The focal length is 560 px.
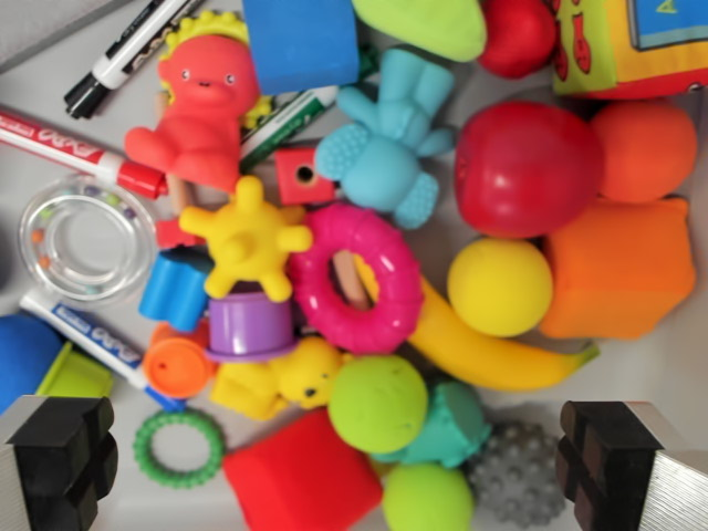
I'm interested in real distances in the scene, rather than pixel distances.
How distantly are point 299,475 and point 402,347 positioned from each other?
104mm

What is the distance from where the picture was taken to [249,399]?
1.192 feet

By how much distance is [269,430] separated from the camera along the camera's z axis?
405mm

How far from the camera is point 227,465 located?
0.385 m

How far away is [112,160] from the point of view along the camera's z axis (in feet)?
1.091

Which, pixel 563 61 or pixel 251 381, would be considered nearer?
pixel 563 61

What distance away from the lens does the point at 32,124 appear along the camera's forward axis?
12.89 inches

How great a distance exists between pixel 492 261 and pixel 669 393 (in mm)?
170

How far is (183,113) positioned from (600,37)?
8.42 inches

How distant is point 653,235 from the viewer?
1.087ft

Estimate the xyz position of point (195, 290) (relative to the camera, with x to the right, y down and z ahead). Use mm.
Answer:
(-100, 14, 338)

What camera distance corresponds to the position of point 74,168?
0.333 m

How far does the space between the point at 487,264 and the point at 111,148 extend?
0.236m

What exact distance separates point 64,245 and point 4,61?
0.110 metres

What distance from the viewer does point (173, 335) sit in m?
0.355

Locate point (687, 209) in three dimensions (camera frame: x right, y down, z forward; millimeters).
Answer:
(196, -35, 340)

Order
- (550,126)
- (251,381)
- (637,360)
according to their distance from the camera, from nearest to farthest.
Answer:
(550,126) < (251,381) < (637,360)

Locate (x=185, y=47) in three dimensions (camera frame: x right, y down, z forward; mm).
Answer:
(-95, -118, 302)

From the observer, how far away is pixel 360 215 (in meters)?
0.311

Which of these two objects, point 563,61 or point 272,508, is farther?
point 272,508

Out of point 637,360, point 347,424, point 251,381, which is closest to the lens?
point 347,424

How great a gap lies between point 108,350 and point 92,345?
0.011 meters

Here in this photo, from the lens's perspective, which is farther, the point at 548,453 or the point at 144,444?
the point at 144,444
